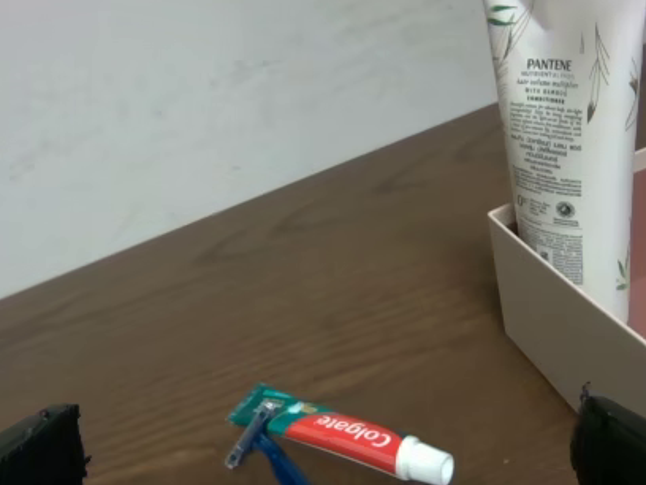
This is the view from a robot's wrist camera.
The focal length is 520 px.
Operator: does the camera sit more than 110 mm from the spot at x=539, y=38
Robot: Yes
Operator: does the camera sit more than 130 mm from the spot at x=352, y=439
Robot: Yes
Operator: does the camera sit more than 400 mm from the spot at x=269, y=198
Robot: Yes
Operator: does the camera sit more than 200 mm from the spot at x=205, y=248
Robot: Yes
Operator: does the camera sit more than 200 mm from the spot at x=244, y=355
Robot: Yes
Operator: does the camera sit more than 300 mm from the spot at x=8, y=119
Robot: Yes
